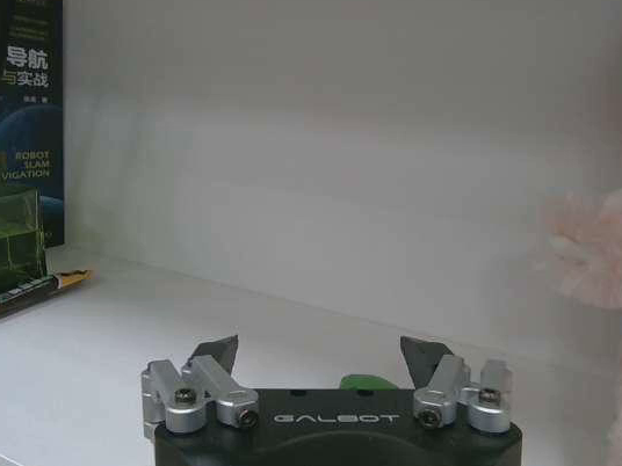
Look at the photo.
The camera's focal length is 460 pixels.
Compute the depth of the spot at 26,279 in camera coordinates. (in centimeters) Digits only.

40.0

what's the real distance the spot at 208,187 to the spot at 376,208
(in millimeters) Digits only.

170

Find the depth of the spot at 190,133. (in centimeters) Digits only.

44.4

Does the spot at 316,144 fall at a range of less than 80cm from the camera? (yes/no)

Yes.

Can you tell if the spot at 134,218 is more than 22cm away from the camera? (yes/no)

Yes.

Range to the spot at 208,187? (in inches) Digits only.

17.7

